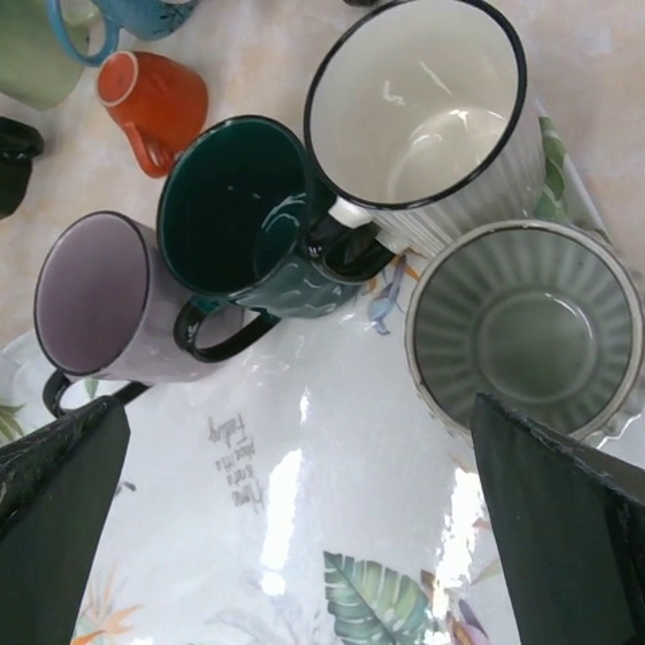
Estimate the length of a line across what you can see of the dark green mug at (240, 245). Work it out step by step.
Actual size ≈ 10.0 cm
Edge pixels: (173, 167), (303, 317)
Apparent size = sqrt((303 - 173)^2 + (317 - 167)^2) = 198 px
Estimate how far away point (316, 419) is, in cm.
33.2
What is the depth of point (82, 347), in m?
0.32
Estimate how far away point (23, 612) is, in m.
0.10
